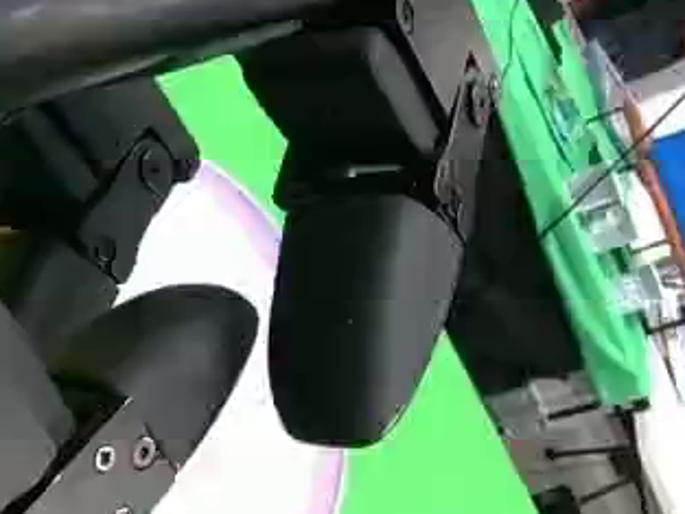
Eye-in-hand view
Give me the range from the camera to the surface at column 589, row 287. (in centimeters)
110.2 centimeters.

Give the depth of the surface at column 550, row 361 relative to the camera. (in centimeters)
114.3 centimeters.

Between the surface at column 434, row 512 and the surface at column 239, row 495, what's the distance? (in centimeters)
22.8 centimeters.

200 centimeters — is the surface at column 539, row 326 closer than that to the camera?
Yes.

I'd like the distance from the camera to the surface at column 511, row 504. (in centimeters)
71.9 centimeters.

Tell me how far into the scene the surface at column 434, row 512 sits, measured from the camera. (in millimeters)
575 millimeters.

